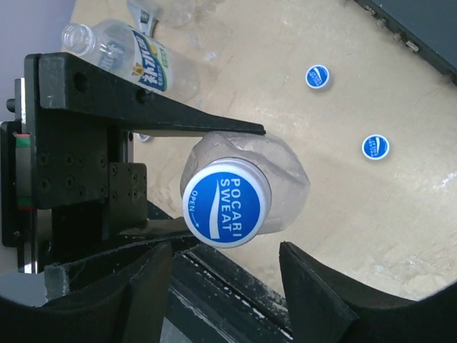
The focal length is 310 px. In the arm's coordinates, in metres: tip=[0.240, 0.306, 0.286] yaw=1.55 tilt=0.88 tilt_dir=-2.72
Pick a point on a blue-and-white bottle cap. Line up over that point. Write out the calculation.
Blue-and-white bottle cap: at (228, 191)
Going straight down, the gripper lands at: (325, 211)
Gap right in the picture ≈ 0.021 m, after correcting for the viewing angle (in raw pixels, the point is left of the landing spot)
Gap up in the picture ≈ 0.029 m
Picture right, in the arm's axes = (cos(yaw), sin(yaw)) = (cos(1.55), sin(1.55)) = (0.021, 1.000)
Picture up, in the arm's axes = (-sin(yaw), cos(yaw)) = (-1.000, 0.021)
Move = gap right · picture right + gap up · picture up = 0.021 · (0.021, 1.000) + 0.029 · (-1.000, 0.021) = (-0.029, 0.022) m
Target = tip + move = (0.240, 0.306) + (-0.029, 0.022) = (0.211, 0.328) m
Distance to move = √((-0.029)² + 0.022²) = 0.036 m
Lined up before the move (within 0.02 m)? 0.036 ≥ 0.02, so no
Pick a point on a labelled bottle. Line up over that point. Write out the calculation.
Labelled bottle: at (110, 46)
Going straight down, the gripper lands at: (325, 211)
Gap right in the picture ≈ -0.186 m
Gap up in the picture ≈ 0.179 m
Picture right, in the arm's axes = (cos(yaw), sin(yaw)) = (cos(1.55), sin(1.55)) = (0.021, 1.000)
Picture up, in the arm's axes = (-sin(yaw), cos(yaw)) = (-1.000, 0.021)
Move = gap right · picture right + gap up · picture up = -0.186 · (0.021, 1.000) + 0.179 · (-1.000, 0.021) = (-0.183, -0.182) m
Target = tip + move = (0.240, 0.306) + (-0.183, -0.182) = (0.057, 0.124) m
Distance to move = √((-0.183)² + (-0.182)²) = 0.258 m
Lined up before the move (within 0.02 m)? 0.258 ≥ 0.02, so no
